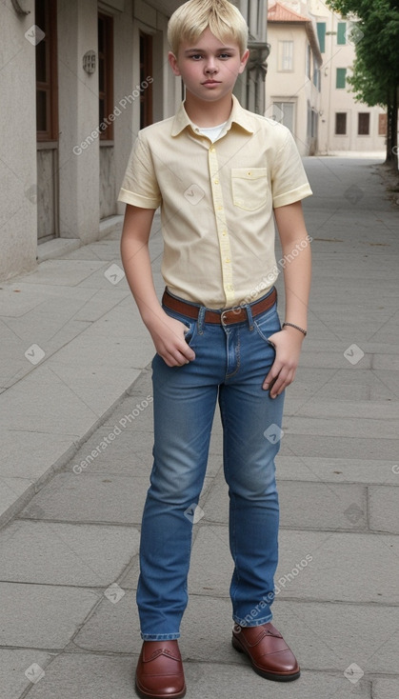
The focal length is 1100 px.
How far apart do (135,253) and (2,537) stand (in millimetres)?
1478

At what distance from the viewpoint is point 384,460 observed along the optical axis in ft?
15.9

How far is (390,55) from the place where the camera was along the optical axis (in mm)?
19984

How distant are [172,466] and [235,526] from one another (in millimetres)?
285

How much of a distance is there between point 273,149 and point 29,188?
7.72m

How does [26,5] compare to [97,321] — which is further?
[26,5]

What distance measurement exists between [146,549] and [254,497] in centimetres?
31

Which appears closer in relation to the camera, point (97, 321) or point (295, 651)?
point (295, 651)

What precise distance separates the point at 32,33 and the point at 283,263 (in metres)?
7.83

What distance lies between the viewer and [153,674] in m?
2.71

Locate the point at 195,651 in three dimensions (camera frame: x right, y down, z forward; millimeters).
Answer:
(-10, 816, 2967)

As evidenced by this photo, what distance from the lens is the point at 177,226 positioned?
267 cm

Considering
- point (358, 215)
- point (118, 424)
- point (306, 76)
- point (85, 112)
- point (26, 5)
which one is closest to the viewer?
point (118, 424)

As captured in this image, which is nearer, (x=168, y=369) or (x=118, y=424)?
(x=168, y=369)

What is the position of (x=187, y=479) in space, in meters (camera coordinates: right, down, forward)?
(-0.03, 0.32, 2.73)

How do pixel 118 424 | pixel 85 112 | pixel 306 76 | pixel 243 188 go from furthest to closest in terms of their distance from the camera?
pixel 306 76 → pixel 85 112 → pixel 118 424 → pixel 243 188

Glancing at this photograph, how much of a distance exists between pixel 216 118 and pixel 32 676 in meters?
1.47

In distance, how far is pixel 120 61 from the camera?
49.0ft

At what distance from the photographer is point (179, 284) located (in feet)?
8.82

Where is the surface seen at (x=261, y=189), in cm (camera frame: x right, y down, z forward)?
(15, -39, 267)

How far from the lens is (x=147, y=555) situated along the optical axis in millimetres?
2787

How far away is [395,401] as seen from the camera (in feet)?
19.5

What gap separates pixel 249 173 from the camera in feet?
8.67
